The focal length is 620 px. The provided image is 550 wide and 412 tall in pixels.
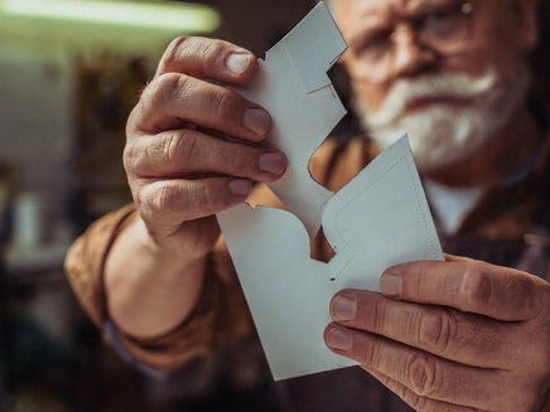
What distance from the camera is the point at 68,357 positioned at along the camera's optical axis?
2460 millimetres

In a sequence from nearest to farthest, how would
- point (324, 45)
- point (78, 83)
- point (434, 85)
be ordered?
point (324, 45) → point (434, 85) → point (78, 83)

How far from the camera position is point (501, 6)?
31.2 inches

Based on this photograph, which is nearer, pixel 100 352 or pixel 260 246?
pixel 260 246

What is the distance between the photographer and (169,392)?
2.67m

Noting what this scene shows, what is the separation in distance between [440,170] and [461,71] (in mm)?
232

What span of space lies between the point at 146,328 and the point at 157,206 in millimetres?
367

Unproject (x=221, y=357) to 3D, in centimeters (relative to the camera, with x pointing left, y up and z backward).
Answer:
(24, -67, -277)

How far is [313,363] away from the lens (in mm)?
409

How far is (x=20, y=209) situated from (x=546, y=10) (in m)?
2.73

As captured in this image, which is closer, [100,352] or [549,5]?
[100,352]

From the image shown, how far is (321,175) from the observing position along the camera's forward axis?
1.40 ft

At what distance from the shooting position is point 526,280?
1.34 feet

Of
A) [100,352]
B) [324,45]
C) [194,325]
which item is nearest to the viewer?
[324,45]

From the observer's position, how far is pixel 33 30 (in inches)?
115

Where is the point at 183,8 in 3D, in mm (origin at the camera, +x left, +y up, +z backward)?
(369, 800, -2515)

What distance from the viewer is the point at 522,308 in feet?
1.32

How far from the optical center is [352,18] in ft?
2.12

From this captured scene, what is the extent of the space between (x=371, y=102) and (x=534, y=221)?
0.25 meters

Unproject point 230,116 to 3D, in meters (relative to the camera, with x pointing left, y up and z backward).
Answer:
(0.03, 0.06, -0.38)

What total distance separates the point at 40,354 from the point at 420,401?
2.23m

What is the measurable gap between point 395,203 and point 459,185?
579mm

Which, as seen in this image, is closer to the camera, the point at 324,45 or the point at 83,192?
the point at 324,45
